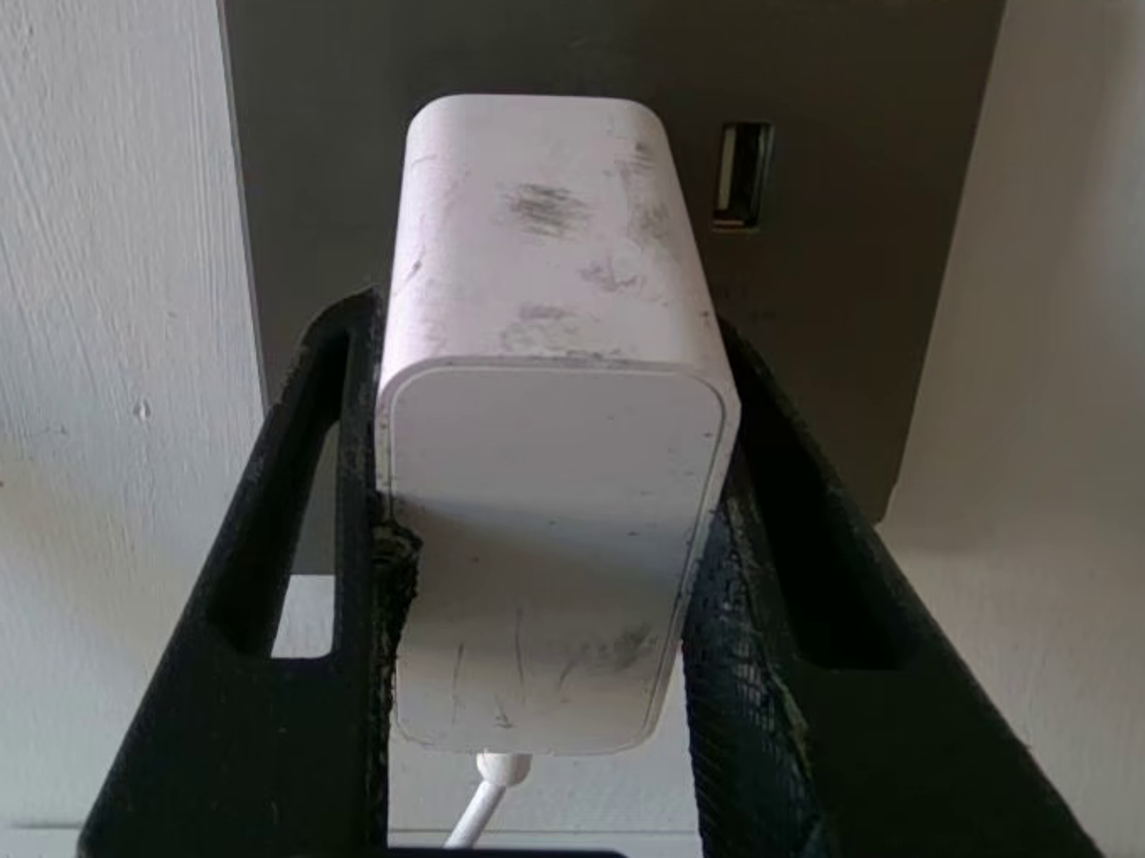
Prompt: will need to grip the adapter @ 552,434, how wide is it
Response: 29 millimeters

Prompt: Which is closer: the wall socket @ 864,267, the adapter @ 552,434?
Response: the adapter

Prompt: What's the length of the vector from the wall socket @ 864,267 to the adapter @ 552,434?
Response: 60 millimeters

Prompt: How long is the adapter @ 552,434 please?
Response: 69 millimeters

